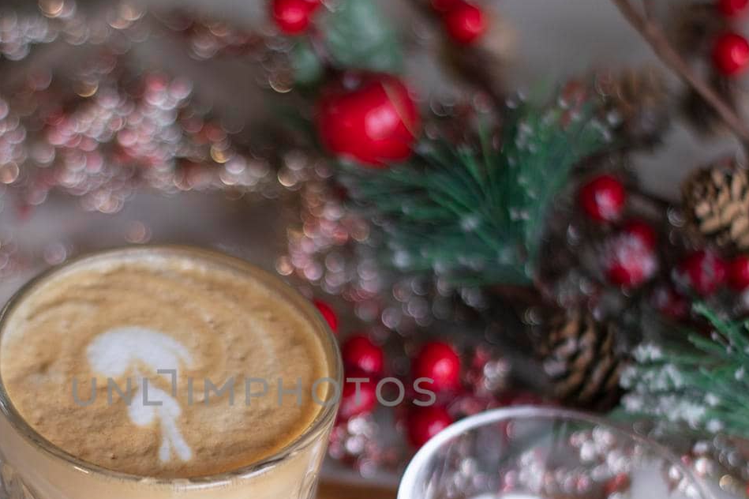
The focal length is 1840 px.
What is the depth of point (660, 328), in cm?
51.7
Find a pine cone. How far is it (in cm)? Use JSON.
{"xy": [735, 207], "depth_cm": 50.6}
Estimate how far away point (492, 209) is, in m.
0.52
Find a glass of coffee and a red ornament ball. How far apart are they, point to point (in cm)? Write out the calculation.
Glass of coffee: pixel (154, 482), depth ≈ 40.1 cm
Red ornament ball: pixel (368, 118), depth ≈ 53.0 cm
Difference across the image ≈ 11.3 cm
Depth difference = 53.0 − 40.1 = 12.9 cm
Total distance = √(difference across the image² + depth difference²) = √(11.3² + 12.9²) = 17.1 cm
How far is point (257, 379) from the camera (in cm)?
43.4
